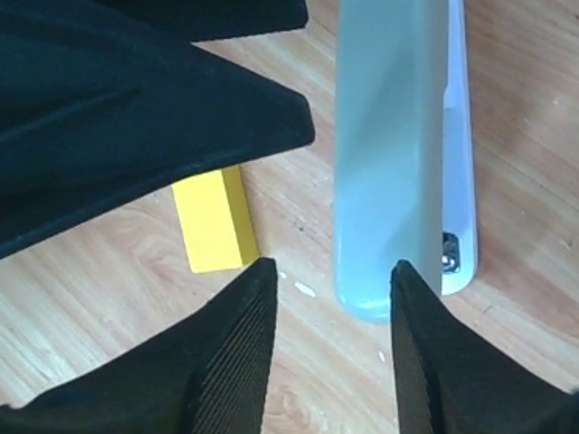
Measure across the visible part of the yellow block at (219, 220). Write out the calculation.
Real span ≈ 2.7 cm
Edge pixels: (183, 229), (248, 214)
Span in pixels = √((248 - 183)² + (229 - 214)²) = 67 px
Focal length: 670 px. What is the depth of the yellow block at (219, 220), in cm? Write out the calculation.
Depth = focal length · real span / span in pixels = 670 · 2.7 / 67 = 27.0 cm
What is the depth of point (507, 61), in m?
0.215
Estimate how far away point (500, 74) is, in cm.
21.6
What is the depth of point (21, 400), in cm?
34.0
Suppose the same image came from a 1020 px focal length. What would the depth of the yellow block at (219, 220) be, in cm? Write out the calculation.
Depth = focal length · real span / span in pixels = 1020 · 2.7 / 67 = 41.1 cm
